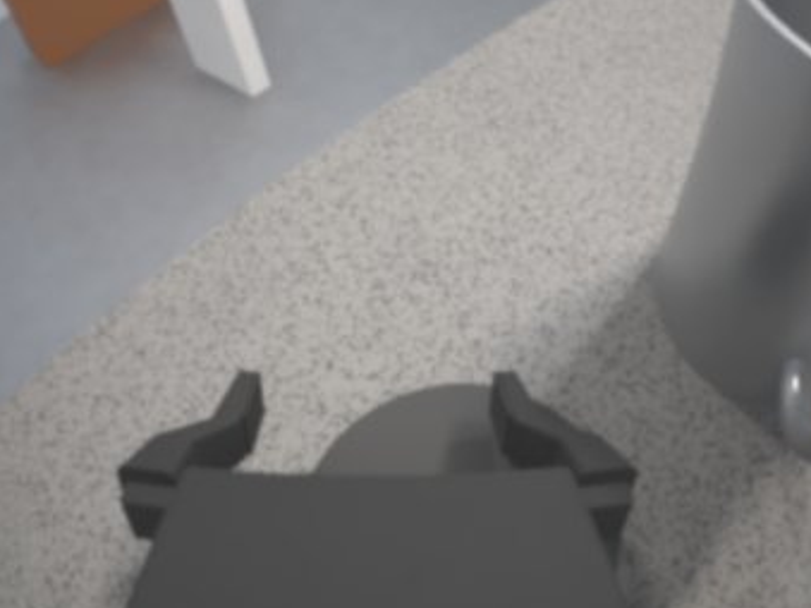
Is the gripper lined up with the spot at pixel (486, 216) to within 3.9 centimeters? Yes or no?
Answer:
no
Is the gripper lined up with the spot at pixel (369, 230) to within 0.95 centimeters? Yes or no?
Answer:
no
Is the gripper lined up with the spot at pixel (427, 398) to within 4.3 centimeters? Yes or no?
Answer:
yes
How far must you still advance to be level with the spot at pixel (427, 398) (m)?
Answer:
0.013 meters
